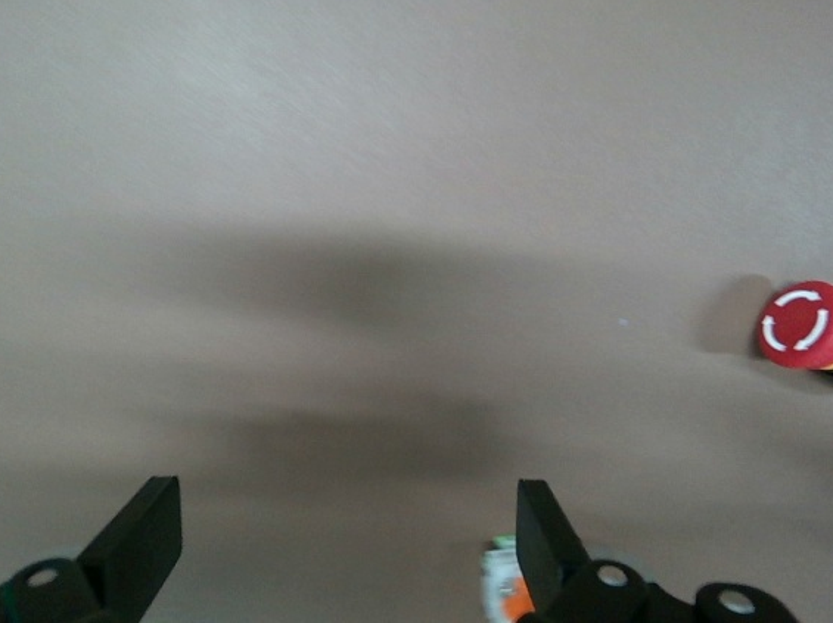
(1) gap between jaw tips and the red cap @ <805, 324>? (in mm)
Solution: about 198 millimeters
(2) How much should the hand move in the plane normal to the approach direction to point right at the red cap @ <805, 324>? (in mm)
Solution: 181 millimeters right; 36 millimeters up
